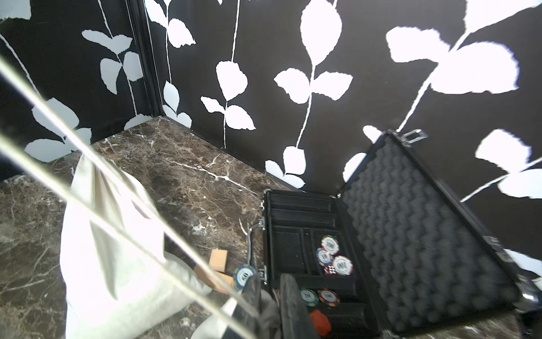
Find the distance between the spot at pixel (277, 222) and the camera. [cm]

I'd say 45.0 cm.

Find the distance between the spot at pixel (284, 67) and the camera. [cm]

I'd say 43.7 cm.

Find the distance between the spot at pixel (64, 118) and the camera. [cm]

I'd say 49.5 cm.

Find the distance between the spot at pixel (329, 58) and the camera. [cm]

I'd say 38.7 cm.

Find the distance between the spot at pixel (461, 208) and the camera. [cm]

I'd say 26.1 cm.

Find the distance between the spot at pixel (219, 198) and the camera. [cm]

I'd say 48.8 cm.

